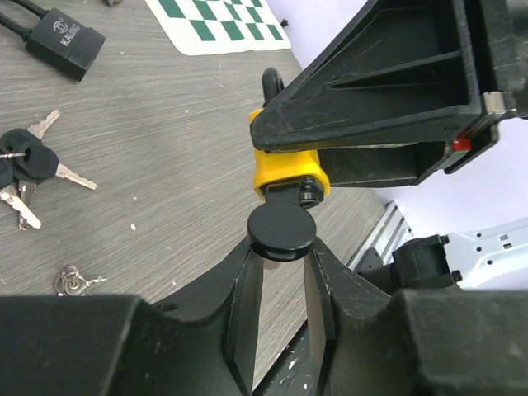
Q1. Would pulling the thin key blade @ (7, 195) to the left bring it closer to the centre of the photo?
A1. no

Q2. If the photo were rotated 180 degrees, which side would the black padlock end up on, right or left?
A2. right

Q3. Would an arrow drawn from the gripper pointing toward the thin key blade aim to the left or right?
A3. left

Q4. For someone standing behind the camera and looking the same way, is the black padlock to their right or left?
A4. left

